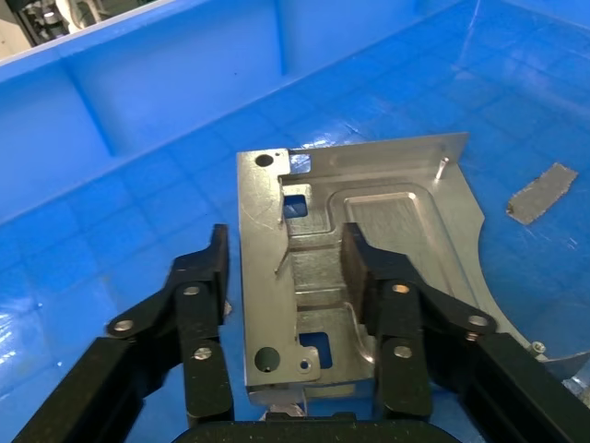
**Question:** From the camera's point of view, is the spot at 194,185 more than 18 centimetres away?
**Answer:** yes

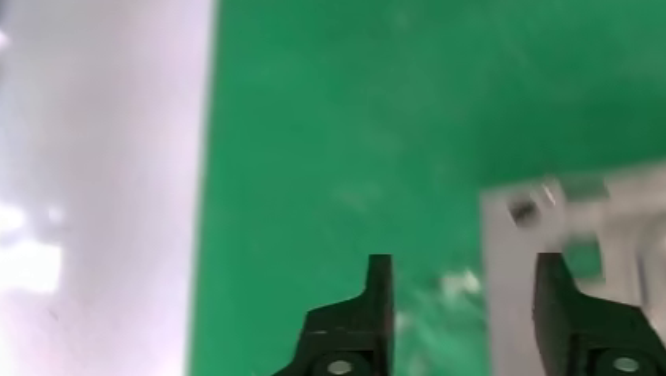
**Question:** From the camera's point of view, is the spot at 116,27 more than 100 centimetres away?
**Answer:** no

